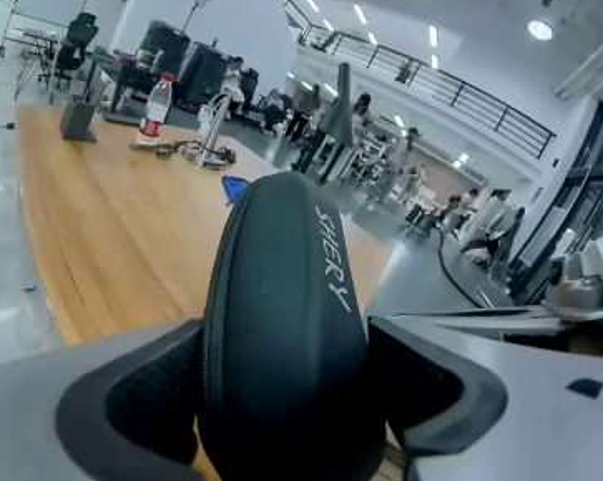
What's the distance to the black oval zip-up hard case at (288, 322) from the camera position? 3.7 in.
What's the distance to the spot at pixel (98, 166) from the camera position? 17.7 in.
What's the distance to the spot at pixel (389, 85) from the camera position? 206.7 in.
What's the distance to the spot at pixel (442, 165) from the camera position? 214.4 in.
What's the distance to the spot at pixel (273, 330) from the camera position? 3.6 in.
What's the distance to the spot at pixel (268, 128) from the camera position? 187.7 in.
